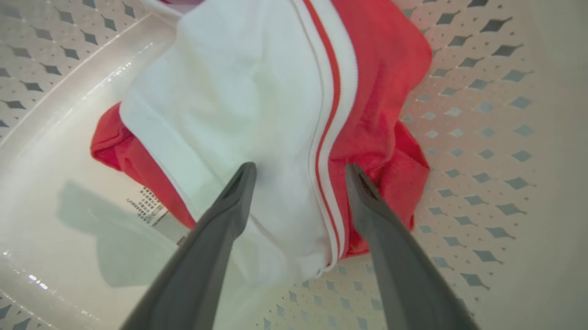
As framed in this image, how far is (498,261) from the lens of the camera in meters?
0.097

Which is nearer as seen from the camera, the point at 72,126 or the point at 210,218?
the point at 210,218

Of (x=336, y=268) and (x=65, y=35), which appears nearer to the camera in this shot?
(x=65, y=35)

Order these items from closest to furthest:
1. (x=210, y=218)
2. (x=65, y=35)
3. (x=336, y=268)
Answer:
(x=210, y=218) < (x=65, y=35) < (x=336, y=268)

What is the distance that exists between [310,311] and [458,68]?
0.170 metres

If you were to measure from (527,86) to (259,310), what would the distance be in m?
0.209

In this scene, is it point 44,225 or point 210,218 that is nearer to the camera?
point 210,218

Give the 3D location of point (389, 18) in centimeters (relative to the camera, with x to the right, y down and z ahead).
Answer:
(4.5, -6.6, 10.4)

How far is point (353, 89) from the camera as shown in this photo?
10.0 cm

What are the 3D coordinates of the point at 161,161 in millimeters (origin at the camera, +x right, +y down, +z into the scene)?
(-68, 1, 115)

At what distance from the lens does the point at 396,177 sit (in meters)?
0.133

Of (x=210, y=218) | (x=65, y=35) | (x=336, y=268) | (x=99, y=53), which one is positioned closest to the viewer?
(x=210, y=218)

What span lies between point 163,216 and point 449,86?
7.48 inches

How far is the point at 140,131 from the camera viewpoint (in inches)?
4.41

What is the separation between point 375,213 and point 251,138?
6.8 centimetres

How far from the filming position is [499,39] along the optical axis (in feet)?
0.307

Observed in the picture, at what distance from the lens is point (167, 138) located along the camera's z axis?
0.116 metres

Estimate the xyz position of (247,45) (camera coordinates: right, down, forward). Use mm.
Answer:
(-20, -49, 97)

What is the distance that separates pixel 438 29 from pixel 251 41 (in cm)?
9.2

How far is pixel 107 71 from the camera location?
12.5cm

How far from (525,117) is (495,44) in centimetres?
3.7

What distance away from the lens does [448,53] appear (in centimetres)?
11.4

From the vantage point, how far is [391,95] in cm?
11.1
